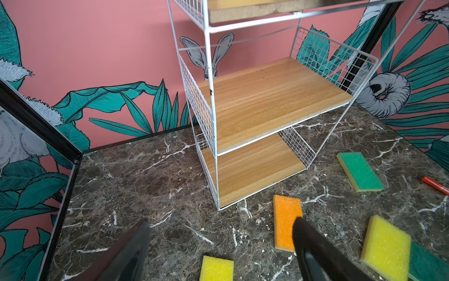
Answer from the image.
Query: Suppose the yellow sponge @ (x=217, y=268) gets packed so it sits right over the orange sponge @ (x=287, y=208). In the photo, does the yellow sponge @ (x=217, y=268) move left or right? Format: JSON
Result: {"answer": "right"}
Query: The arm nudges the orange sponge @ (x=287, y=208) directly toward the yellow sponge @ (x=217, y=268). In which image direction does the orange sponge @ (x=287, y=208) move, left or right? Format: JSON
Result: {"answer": "left"}
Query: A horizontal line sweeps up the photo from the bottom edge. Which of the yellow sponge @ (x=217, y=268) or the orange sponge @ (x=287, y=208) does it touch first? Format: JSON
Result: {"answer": "the yellow sponge"}
